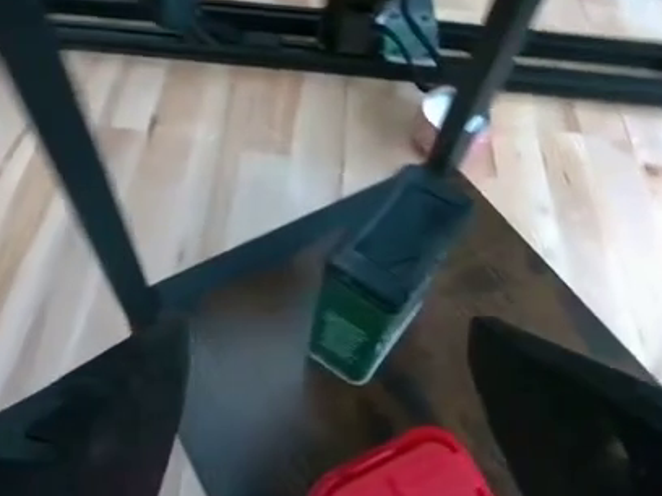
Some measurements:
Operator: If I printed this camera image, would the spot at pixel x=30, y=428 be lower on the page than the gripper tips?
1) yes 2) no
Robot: 1)
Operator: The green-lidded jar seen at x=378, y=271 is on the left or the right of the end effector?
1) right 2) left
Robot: 1)
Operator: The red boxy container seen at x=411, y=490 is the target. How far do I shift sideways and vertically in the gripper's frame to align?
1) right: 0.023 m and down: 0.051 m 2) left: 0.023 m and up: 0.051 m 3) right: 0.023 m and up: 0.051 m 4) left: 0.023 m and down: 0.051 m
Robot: 1)
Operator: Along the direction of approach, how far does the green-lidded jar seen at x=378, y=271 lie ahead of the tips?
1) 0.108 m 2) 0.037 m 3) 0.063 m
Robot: 3)
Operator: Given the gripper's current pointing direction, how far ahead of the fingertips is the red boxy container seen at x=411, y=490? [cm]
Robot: 1.0 cm.
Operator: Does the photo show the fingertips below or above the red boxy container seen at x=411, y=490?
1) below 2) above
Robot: 2)
